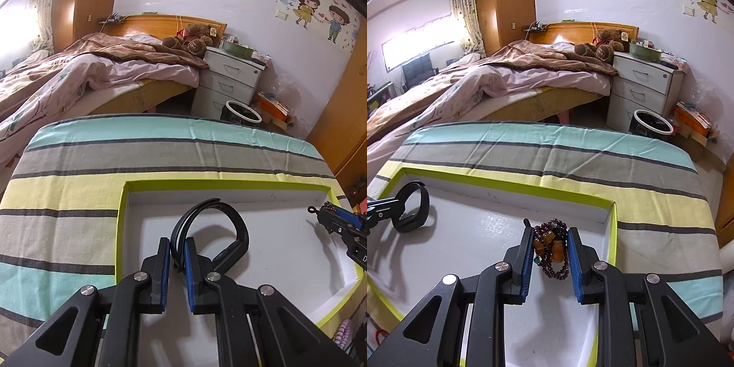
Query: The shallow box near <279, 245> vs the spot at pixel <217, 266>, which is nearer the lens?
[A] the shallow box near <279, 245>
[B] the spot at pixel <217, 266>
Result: [B]
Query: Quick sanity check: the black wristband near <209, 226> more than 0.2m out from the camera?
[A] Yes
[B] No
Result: [B]
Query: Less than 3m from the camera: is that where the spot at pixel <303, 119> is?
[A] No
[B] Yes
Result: [B]
